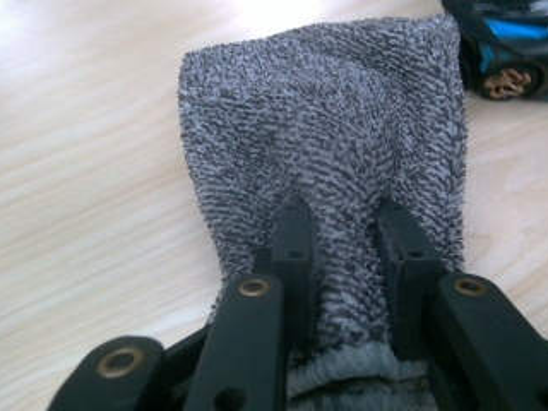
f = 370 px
Not the pixel distance, the real one: how far is point (36,375) from the bunched grey cloth at (327,120)?
It's about 133 mm.
Not the pixel distance, the real one: how far is point (382,374) from point (523,16)?
It's about 145 mm.
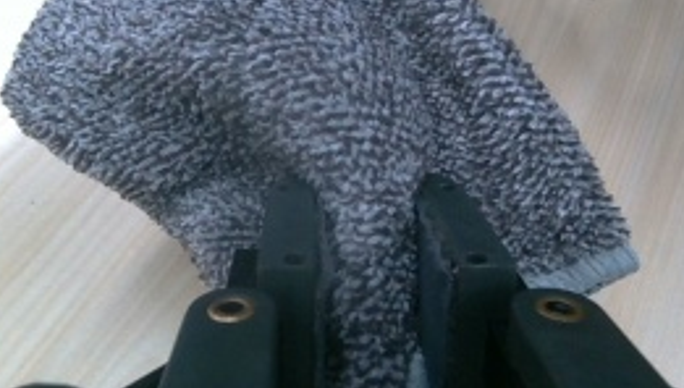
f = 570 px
Not the pixel distance, the real one: how far is point (231,213) from the knit pouch at (315,66)?
It's about 31 mm.
Not the pixel distance, the real one: how far is point (651,153) from point (378,315)?
It's about 189 mm.
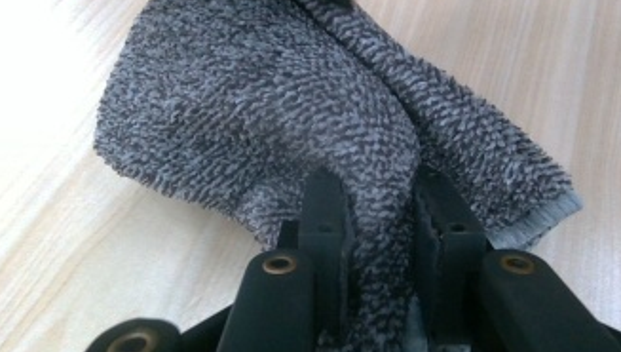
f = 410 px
Not the pixel distance, the real one: how far is the grey terry cloth at (255,107) from point (225,52)?
It's about 17 mm.
Not the pixel distance, the real one: how far is point (473,233) from point (361,137)?
It's about 29 mm.
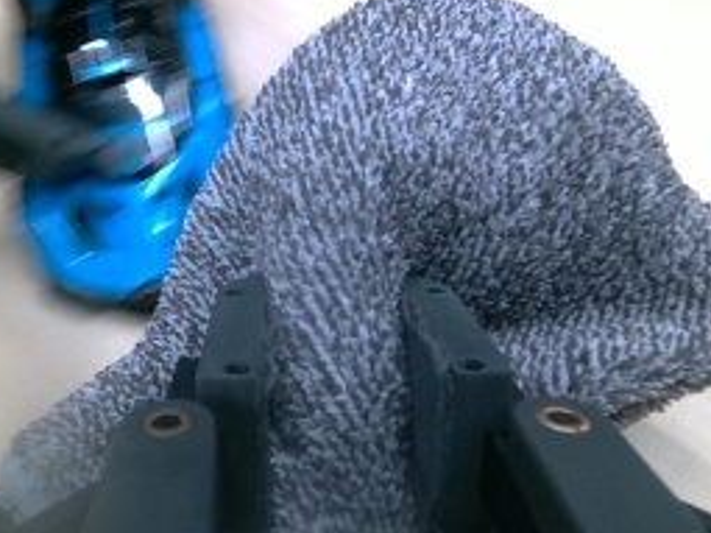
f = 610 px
Not the pixel distance, the real one: how far is the car at (121,135) from the grey terry cloth at (469,166)?
It's about 109 mm.
Not the pixel distance, the real one: how far is point (224,450) from point (617,378)?
It's about 52 mm.
